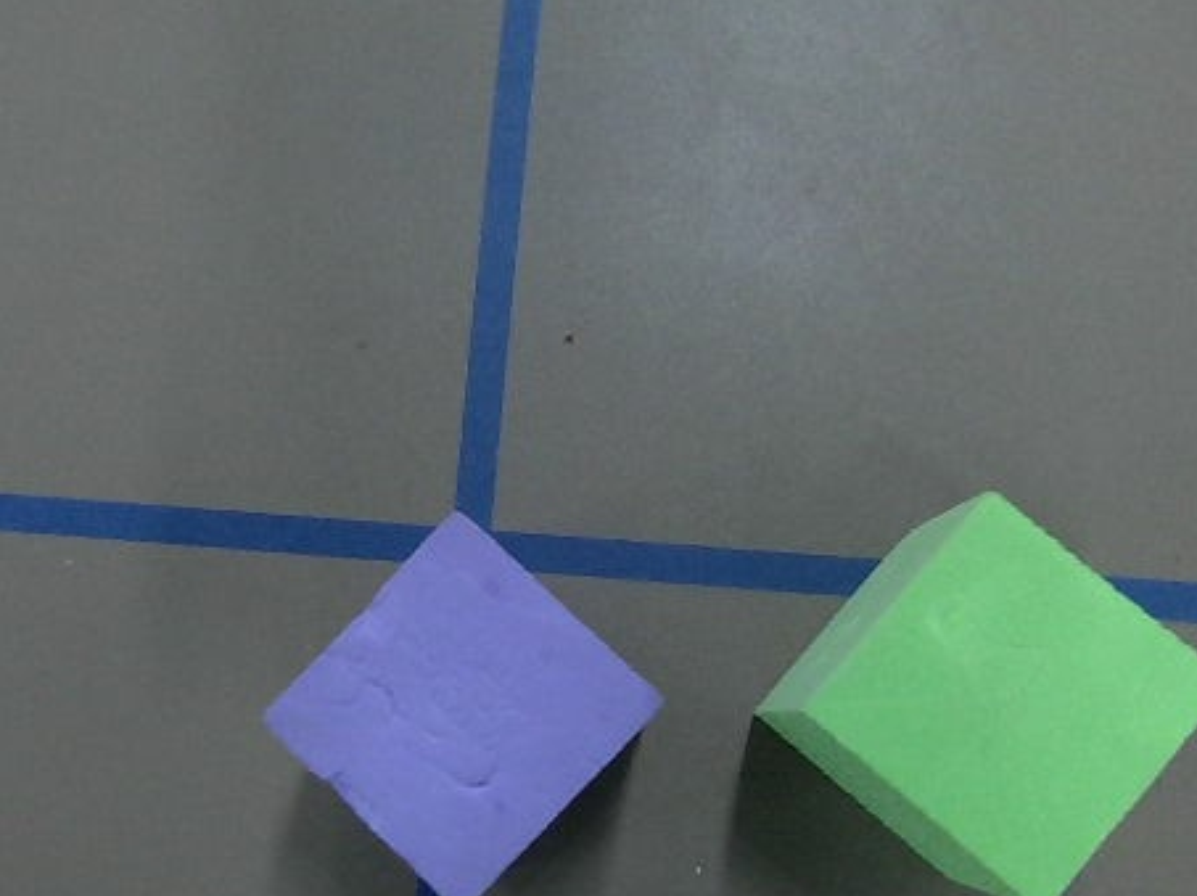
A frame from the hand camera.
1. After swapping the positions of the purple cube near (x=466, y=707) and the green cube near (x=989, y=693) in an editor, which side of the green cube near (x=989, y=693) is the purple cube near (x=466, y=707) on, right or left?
right
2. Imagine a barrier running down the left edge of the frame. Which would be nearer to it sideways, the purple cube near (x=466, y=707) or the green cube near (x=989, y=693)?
the purple cube
